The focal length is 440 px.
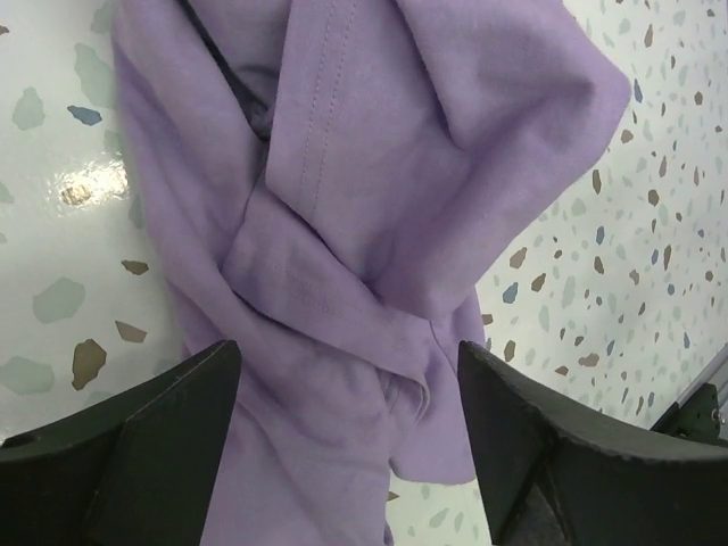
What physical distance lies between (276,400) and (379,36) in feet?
0.457

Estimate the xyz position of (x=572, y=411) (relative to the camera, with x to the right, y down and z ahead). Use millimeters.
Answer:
(39, 26, 86)

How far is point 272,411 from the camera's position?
17.8cm

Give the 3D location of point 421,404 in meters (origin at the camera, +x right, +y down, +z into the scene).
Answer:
(0.025, 0.063, 0.219)

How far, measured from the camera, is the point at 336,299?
19.0 cm

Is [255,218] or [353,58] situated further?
[255,218]

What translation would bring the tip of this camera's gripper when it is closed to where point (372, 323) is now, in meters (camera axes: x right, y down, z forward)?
(0.009, -0.004, 0.048)

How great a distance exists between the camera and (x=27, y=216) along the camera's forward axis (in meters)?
0.166

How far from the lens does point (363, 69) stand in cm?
14.8

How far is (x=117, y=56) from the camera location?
0.576 ft

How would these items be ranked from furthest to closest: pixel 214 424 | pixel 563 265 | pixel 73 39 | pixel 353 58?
pixel 563 265 > pixel 73 39 > pixel 353 58 > pixel 214 424

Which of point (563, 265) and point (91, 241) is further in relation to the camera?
point (563, 265)

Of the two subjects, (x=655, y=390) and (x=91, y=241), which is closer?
(x=91, y=241)

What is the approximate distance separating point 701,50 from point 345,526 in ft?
1.819

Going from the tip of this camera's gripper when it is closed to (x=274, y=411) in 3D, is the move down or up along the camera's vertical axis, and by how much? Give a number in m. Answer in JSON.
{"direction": "down", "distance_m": 0.030}

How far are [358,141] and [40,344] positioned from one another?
14.6cm

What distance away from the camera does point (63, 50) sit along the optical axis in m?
0.168

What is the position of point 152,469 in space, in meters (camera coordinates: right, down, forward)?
(-0.043, 0.038, 0.087)

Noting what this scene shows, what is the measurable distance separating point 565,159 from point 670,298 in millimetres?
398

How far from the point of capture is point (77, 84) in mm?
172

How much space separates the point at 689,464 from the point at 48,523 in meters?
0.078

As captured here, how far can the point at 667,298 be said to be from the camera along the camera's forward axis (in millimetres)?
450

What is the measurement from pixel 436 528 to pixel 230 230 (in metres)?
0.240

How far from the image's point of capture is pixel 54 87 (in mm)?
168

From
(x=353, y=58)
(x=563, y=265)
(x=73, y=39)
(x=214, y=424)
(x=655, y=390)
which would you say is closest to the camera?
(x=214, y=424)

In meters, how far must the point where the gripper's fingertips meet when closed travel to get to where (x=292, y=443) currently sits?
0.057

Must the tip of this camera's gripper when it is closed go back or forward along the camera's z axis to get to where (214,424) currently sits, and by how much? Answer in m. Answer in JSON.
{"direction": "back", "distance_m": 0.026}
